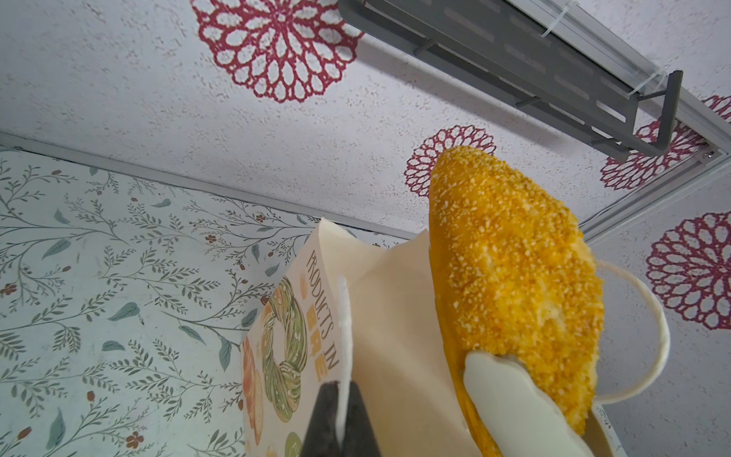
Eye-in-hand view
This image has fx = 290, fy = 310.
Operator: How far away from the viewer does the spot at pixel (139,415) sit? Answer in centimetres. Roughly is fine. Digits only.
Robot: 29
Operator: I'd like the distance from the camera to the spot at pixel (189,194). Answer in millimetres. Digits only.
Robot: 463
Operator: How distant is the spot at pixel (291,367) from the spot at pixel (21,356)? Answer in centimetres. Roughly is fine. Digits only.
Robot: 31
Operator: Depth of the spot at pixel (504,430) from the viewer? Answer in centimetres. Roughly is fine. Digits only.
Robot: 13
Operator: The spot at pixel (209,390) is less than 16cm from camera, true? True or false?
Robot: False.
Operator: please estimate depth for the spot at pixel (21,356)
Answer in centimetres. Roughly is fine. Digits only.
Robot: 26
